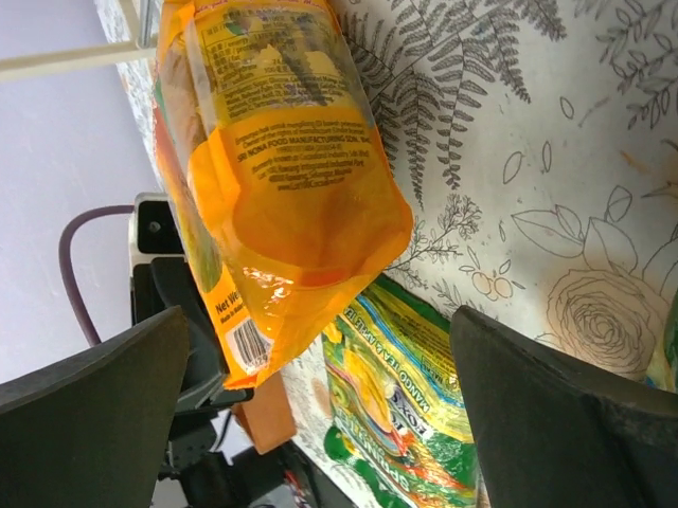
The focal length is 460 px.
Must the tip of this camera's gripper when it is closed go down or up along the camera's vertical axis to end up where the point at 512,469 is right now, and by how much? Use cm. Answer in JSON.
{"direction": "down", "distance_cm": 2.8}

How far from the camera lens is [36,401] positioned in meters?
0.07

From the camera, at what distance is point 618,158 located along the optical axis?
4.77 inches

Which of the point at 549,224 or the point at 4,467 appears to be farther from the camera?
the point at 549,224

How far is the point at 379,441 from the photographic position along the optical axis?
0.25 metres

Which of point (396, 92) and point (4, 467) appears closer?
point (4, 467)

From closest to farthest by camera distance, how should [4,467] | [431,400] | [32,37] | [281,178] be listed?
[4,467]
[281,178]
[431,400]
[32,37]

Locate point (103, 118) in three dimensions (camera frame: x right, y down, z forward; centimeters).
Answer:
(-39.5, -22.8, 75.0)

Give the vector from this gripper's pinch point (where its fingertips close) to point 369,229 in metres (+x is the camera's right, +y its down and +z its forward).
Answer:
(0.016, -0.028, -0.003)

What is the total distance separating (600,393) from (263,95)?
0.414 ft

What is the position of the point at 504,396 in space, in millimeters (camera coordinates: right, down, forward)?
(38, 33, 106)

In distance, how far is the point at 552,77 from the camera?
0.13 metres

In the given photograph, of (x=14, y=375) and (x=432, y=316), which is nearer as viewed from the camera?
(x=432, y=316)

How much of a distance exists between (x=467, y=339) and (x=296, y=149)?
7.8 centimetres

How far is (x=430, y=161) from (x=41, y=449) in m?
0.15

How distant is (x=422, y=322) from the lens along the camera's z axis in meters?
0.21

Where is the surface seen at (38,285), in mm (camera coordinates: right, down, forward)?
(-485, 50, 715)

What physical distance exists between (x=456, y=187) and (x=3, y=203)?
766 millimetres

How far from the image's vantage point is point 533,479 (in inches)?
3.60

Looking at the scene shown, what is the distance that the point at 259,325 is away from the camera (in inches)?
6.11

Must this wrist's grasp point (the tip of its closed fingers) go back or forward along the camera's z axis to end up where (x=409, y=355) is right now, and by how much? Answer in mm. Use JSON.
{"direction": "forward", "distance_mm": 54}

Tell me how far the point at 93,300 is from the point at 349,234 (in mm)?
746

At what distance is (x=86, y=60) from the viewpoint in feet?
1.26

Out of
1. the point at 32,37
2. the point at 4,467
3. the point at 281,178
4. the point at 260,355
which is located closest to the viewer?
the point at 4,467

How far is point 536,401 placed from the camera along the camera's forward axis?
3.55 inches

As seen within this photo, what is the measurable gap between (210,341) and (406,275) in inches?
4.01

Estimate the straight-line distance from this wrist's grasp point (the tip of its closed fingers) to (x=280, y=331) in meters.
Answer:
0.01
